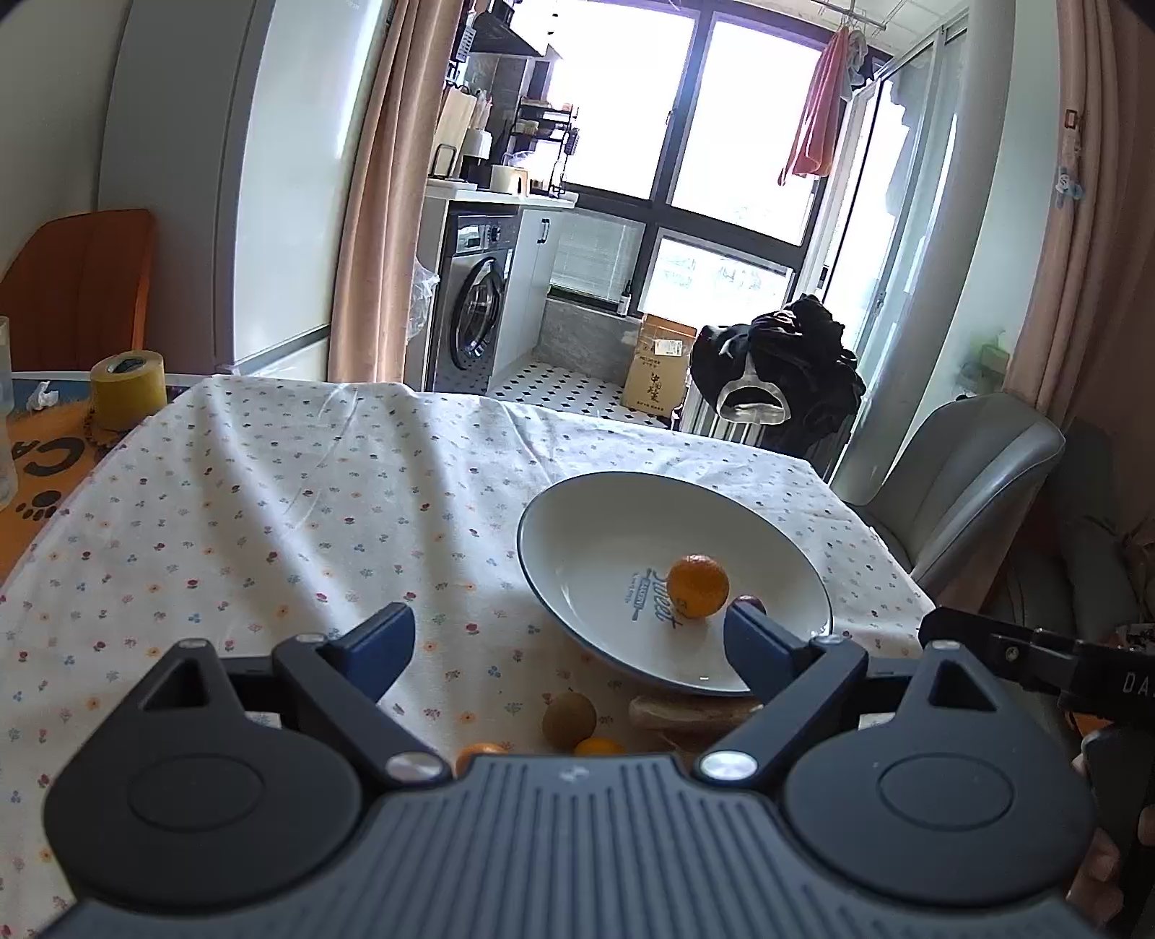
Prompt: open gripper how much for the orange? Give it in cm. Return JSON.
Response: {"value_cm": 3.9}

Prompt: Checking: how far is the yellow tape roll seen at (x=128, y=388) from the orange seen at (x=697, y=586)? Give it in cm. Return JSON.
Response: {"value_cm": 50.0}

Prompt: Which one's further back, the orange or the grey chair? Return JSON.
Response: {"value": "grey chair"}

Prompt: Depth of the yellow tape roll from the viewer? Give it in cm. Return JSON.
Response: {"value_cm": 35.5}

